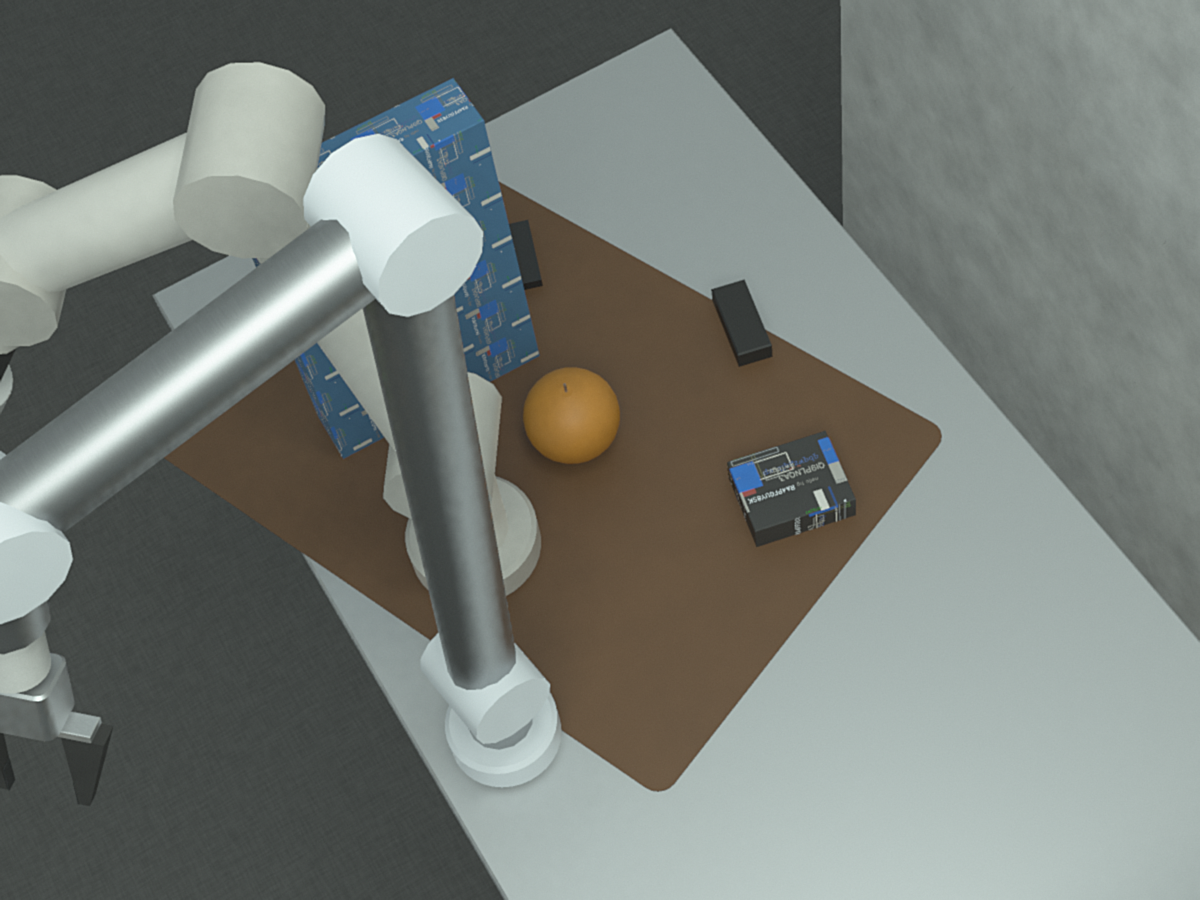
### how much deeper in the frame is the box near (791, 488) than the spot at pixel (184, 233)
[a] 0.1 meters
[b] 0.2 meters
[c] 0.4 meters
[c] 0.4 meters

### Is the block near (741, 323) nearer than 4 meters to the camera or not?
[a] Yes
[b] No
[a] Yes

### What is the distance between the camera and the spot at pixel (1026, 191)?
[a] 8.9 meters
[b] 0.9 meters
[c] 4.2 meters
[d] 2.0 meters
[d] 2.0 meters

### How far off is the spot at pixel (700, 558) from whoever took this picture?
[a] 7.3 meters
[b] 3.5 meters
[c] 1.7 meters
[c] 1.7 meters

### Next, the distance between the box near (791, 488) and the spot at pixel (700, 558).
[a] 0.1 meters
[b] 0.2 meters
[a] 0.1 meters

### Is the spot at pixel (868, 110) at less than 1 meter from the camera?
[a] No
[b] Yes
[a] No

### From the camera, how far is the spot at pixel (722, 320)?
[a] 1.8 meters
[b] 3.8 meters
[a] 1.8 meters

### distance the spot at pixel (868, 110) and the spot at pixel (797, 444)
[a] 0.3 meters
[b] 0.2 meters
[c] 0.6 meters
[c] 0.6 meters

